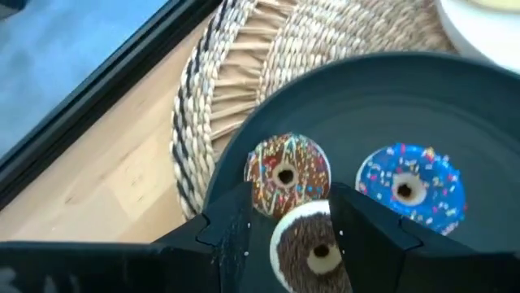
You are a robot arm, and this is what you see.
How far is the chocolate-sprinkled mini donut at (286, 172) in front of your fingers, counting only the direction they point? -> Around 3.6 centimetres
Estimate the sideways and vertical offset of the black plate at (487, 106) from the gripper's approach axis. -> Right 10.9 centimetres, up 3.0 centimetres
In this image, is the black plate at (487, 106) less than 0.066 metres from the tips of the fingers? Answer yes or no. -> No
